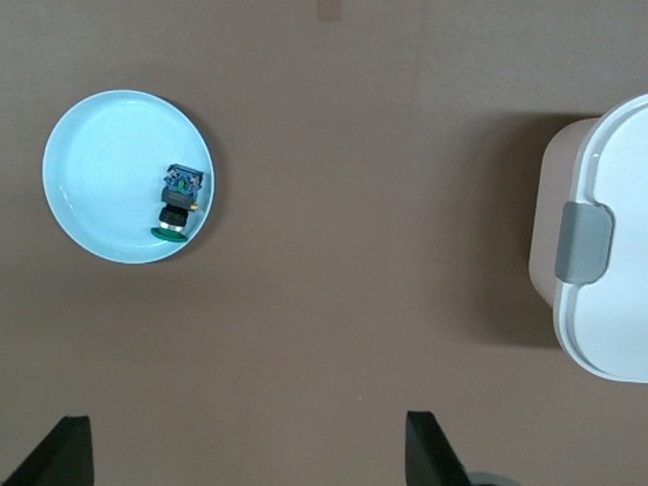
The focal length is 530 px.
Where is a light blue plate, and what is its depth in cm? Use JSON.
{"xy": [111, 148], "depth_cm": 57.3}
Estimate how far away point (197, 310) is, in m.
0.608
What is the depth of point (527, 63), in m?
0.534
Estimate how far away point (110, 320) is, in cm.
61.6
